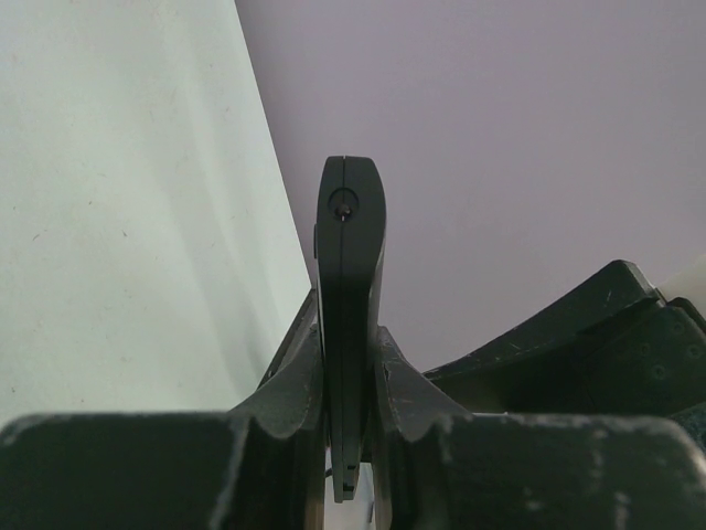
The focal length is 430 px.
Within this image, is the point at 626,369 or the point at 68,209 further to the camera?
the point at 68,209

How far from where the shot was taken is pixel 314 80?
0.668 metres

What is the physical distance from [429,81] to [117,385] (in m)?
0.581

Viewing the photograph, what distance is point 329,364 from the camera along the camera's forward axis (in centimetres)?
9.8

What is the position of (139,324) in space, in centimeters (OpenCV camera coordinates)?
(-15.5, 4.0, 30.6)

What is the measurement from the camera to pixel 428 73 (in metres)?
0.645

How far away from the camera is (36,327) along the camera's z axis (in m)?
0.228

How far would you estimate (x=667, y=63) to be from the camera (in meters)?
0.601

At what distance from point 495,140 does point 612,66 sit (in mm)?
184

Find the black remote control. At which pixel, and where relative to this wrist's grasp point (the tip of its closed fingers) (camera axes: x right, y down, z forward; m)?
(351, 277), offset (0.001, -0.016, -0.063)

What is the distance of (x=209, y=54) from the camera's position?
485 mm

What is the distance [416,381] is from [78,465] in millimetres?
73

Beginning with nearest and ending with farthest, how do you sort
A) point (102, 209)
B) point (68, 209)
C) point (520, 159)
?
point (68, 209) < point (102, 209) < point (520, 159)

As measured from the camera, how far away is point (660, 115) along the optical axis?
0.625 meters

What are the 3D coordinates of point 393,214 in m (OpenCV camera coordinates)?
(0.062, -0.091, 0.731)

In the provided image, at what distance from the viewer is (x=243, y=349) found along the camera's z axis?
457 millimetres

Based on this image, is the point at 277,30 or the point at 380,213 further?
the point at 277,30

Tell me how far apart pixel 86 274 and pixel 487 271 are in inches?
24.47
